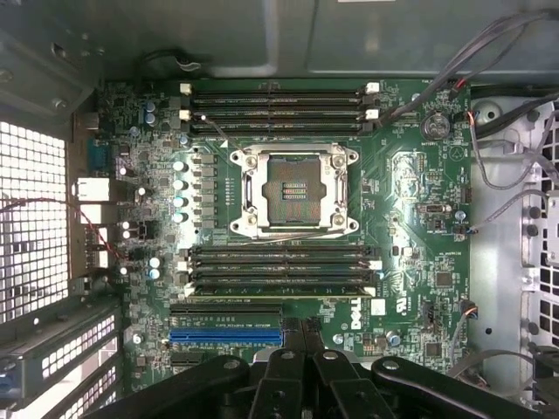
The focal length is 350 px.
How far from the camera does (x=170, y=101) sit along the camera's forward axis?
282 mm

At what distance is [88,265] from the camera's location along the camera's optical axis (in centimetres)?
26.8

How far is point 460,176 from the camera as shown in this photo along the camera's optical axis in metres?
0.281

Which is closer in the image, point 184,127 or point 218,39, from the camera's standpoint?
point 218,39

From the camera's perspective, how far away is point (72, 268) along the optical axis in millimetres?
253

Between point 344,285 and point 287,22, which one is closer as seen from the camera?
point 287,22

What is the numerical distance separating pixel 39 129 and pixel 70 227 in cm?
7.1

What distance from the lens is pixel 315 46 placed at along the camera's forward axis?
9.20 inches

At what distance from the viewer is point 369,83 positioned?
263 mm

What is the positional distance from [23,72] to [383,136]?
0.243 m

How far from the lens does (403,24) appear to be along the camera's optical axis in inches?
8.17

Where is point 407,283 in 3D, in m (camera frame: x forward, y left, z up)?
(0.283, -0.107, -0.057)

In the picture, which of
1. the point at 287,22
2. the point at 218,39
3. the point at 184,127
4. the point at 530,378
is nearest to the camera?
the point at 287,22

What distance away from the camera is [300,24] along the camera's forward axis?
20.5cm

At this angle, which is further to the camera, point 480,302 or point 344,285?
point 480,302

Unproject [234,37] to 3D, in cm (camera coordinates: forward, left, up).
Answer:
(22.7, 2.9, 11.7)

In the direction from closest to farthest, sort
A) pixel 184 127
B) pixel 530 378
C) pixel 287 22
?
1. pixel 287 22
2. pixel 184 127
3. pixel 530 378

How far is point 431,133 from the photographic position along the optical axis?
0.906ft

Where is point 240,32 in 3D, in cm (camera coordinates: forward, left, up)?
(22.0, 2.4, 11.7)

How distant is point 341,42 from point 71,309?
268mm

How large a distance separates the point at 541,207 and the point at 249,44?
0.275 meters

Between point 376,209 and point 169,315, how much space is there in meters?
0.192

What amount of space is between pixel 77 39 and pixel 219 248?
171 mm
